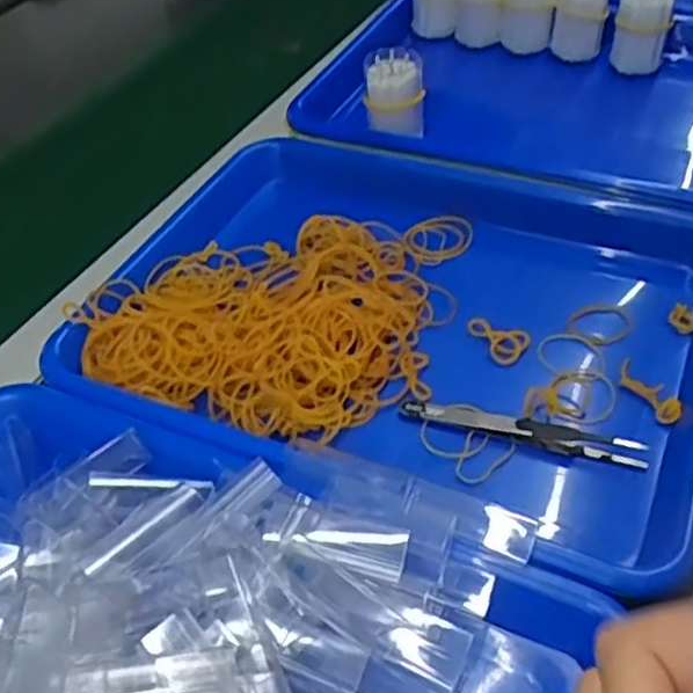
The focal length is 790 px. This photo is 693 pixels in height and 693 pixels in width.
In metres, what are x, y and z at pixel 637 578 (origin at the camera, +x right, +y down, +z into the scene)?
(0.113, 0.090, 0.305)

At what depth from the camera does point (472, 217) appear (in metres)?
0.49

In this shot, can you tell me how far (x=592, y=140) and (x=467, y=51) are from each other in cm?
12.9

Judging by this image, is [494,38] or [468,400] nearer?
[468,400]

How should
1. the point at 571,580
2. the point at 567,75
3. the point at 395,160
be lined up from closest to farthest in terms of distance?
the point at 571,580 → the point at 395,160 → the point at 567,75

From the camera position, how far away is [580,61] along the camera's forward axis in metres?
0.62

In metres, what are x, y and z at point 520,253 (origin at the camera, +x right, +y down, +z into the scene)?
(0.110, -0.059, 0.493)

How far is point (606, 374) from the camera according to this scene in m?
0.41

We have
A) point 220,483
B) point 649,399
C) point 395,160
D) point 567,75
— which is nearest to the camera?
point 220,483

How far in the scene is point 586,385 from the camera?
400mm

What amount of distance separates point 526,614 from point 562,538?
0.143 feet

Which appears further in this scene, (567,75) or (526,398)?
(567,75)

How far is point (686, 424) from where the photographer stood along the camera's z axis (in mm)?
375

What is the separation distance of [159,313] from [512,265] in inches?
8.74

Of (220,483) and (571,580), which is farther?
(220,483)

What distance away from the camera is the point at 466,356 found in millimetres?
422

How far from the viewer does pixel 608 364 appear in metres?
0.41

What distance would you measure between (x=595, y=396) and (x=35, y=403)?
0.28 meters

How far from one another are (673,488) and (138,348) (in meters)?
0.27

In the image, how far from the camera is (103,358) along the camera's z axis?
0.42m

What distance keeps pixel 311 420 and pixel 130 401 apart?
0.291 ft

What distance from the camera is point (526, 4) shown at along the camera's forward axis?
60.5cm

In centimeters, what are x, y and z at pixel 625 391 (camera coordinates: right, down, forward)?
(14.0, 2.2, 39.5)
